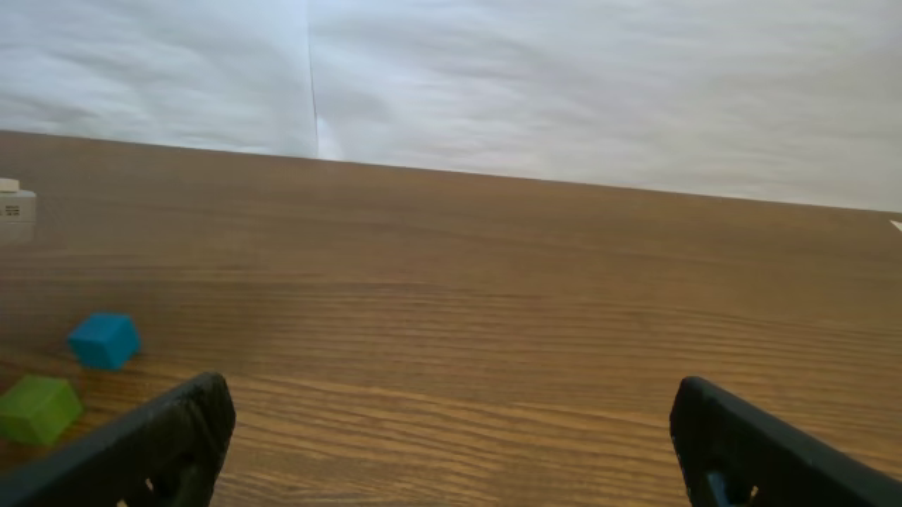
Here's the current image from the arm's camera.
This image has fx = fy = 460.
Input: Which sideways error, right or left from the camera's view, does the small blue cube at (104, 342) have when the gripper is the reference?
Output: Left.
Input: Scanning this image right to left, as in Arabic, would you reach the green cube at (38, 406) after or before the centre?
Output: After.
